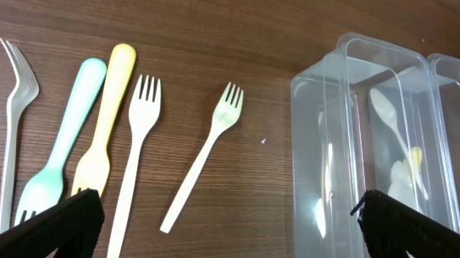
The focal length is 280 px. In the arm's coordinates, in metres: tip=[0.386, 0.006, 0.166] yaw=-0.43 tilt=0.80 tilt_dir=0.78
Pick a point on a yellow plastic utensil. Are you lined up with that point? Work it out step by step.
Yellow plastic utensil: at (94, 166)
Going straight down, the gripper lands at: (165, 191)
Gap right in the picture ≈ -0.061 m
Gap up in the picture ≈ 0.021 m
Picture right, in the arm's axes = (cos(yaw), sin(yaw)) = (cos(-0.43), sin(-0.43)) = (0.909, -0.417)
Picture up, in the arm's axes = (-sin(yaw), cos(yaw)) = (0.417, 0.909)
Move = gap right · picture right + gap up · picture up = -0.061 · (0.909, -0.417) + 0.021 · (0.417, 0.909) = (-0.047, 0.045) m
Goal = tip + move = (0.386, 0.006) + (-0.047, 0.045) = (0.339, 0.051) m
Length of the move = √((-0.047)² + 0.045²) = 0.065 m
Lined up (within 0.02 m)? 0.065 ≥ 0.02, so no
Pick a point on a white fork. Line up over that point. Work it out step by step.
White fork: at (228, 109)
Going straight down, the gripper lands at: (165, 191)
Gap right in the picture ≈ 0.056 m
Gap up in the picture ≈ 0.083 m
Picture right, in the arm's axes = (cos(yaw), sin(yaw)) = (cos(-0.43), sin(-0.43)) = (0.909, -0.417)
Picture up, in the arm's axes = (-sin(yaw), cos(yaw)) = (0.417, 0.909)
Move = gap right · picture right + gap up · picture up = 0.056 · (0.909, -0.417) + 0.083 · (0.417, 0.909) = (0.086, 0.052) m
Goal = tip + move = (0.386, 0.006) + (0.086, 0.052) = (0.472, 0.058) m
Length of the move = √(0.086² + 0.052²) = 0.100 m
Lined up before the move (within 0.02 m)? 0.100 ≥ 0.02, so no
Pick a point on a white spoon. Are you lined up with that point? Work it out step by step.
White spoon: at (386, 111)
Going straight down, the gripper lands at: (165, 191)
Gap right in the picture ≈ 0.280 m
Gap up in the picture ≈ 0.103 m
Picture right, in the arm's axes = (cos(yaw), sin(yaw)) = (cos(-0.43), sin(-0.43)) = (0.909, -0.417)
Picture up, in the arm's axes = (-sin(yaw), cos(yaw)) = (0.417, 0.909)
Move = gap right · picture right + gap up · picture up = 0.280 · (0.909, -0.417) + 0.103 · (0.417, 0.909) = (0.297, -0.023) m
Goal = tip + move = (0.386, 0.006) + (0.297, -0.023) = (0.683, -0.017) m
Length of the move = √(0.297² + (-0.023)²) = 0.298 m
Lined up (within 0.02 m)? 0.298 ≥ 0.02, so no
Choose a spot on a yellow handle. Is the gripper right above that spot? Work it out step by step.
Yellow handle: at (123, 56)
Going straight down, the gripper lands at: (165, 191)
Gap right in the picture ≈ -0.050 m
Gap up in the picture ≈ 0.124 m
Picture right, in the arm's axes = (cos(yaw), sin(yaw)) = (cos(-0.43), sin(-0.43)) = (0.909, -0.417)
Picture up, in the arm's axes = (-sin(yaw), cos(yaw)) = (0.417, 0.909)
Move = gap right · picture right + gap up · picture up = -0.050 · (0.909, -0.417) + 0.124 · (0.417, 0.909) = (0.006, 0.134) m
Goal = tip + move = (0.386, 0.006) + (0.006, 0.134) = (0.392, 0.140) m
Length of the move = √(0.006² + 0.134²) = 0.134 m
Lined up (within 0.02 m)? 0.134 ≥ 0.02, so no
